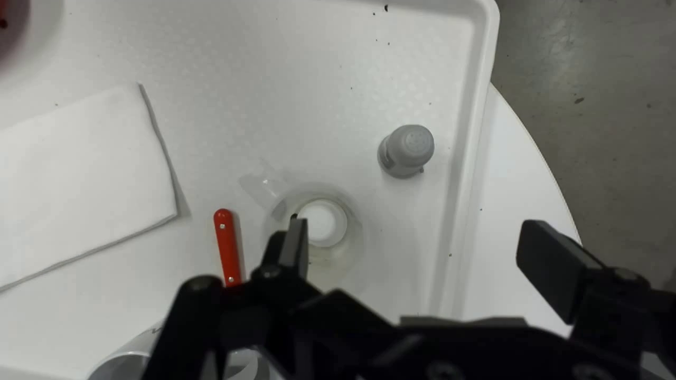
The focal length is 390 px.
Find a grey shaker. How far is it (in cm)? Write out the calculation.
Position in the image: (409, 150)
Opposite edges: (389, 133), (423, 167)
Apparent size = √((423 - 389)² + (167 - 133)²) = 48 px
Physical size ≈ 3.9 cm
Distance = focal length · physical size / apparent size = 390 · 3.9 / 48 = 31.7 cm
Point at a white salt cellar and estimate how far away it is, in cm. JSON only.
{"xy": [325, 225], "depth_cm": 37.0}
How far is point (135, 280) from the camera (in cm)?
37.9
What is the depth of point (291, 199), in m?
0.379
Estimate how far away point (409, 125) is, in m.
0.312
